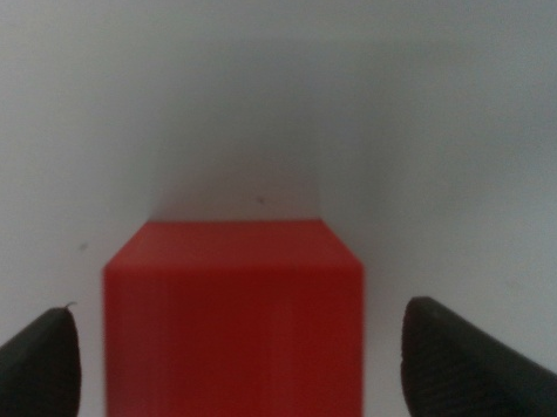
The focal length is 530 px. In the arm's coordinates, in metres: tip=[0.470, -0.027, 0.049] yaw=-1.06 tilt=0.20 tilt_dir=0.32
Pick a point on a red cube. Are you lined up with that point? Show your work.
Red cube: pixel (235, 294)
Going straight down, the gripper lands at: (240, 344)
Error right in the picture ≈ -0.001 m
Error up in the picture ≈ 0.013 m
Picture right, in the arm's axes = (cos(yaw), sin(yaw)) = (cos(-1.06), sin(-1.06)) = (0.489, -0.872)
Picture up, in the arm's axes = (-sin(yaw), cos(yaw)) = (0.872, 0.489)
Move = error right × picture right + error up × picture up = -0.001 × (0.489, -0.872) + 0.013 × (0.872, 0.489) = (0.011, 0.007) m
Target = tip + move = (0.470, -0.027) + (0.011, 0.007) = (0.481, -0.020) m
Length of the move = √(0.011² + 0.007²) = 0.013 m
Lined up (within 0.02 m)? 0.013 < 0.02, so yes
